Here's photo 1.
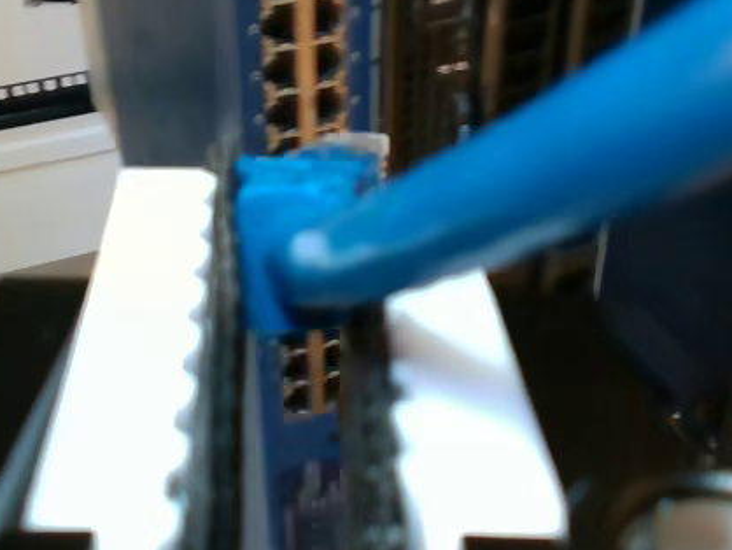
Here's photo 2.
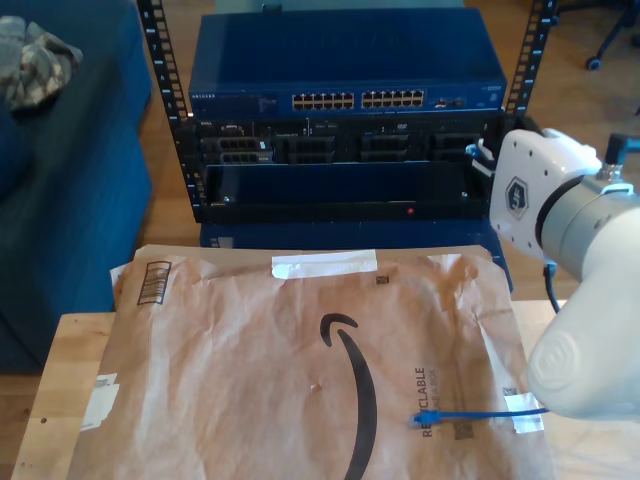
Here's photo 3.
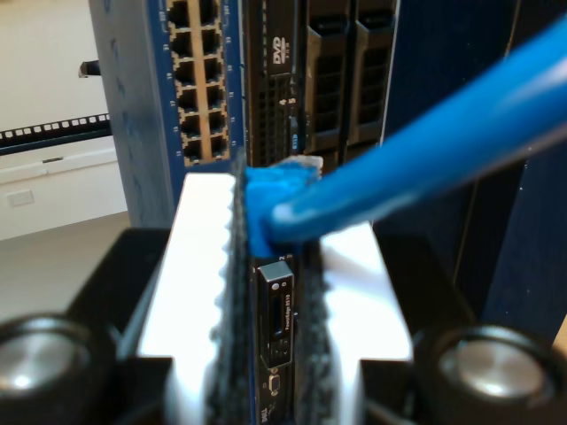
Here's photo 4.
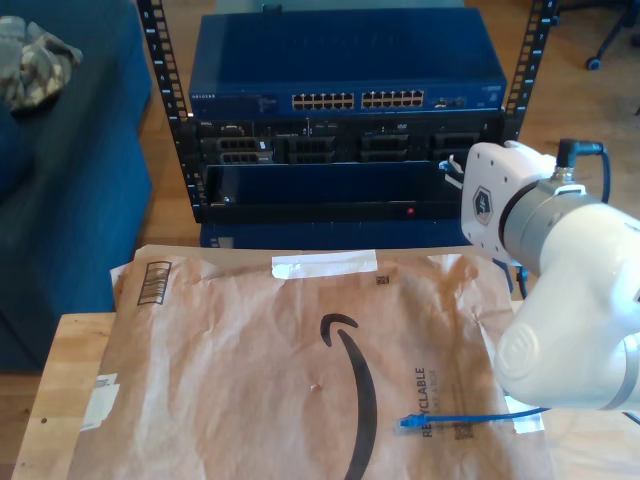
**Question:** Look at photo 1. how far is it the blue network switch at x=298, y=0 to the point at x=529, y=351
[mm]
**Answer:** 238 mm.

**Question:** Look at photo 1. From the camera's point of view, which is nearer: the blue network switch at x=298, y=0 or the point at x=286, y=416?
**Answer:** The blue network switch at x=298, y=0.

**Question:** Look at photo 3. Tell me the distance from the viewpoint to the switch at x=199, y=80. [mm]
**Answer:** 281 mm.

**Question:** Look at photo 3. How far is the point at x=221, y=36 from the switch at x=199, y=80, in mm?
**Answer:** 25 mm.

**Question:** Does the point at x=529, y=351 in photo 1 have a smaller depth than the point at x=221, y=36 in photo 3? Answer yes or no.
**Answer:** Yes.

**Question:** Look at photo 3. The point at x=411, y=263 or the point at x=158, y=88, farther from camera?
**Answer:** The point at x=158, y=88.

